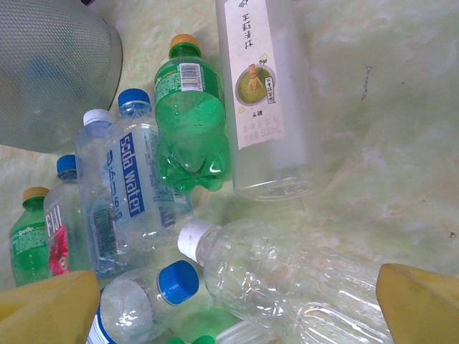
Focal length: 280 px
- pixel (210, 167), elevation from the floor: 1.8 inches
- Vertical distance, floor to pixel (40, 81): 3.4 inches
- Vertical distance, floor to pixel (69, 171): 1.5 inches
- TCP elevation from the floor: 4.9 inches
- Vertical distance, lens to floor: 8.3 inches
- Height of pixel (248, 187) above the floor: 2.2 inches
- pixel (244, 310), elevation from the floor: 2.0 inches
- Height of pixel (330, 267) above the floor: 1.5 inches
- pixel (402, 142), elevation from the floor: 0.0 inches
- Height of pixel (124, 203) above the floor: 2.3 inches
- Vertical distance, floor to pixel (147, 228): 2.1 inches
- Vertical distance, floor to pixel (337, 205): 0.0 inches
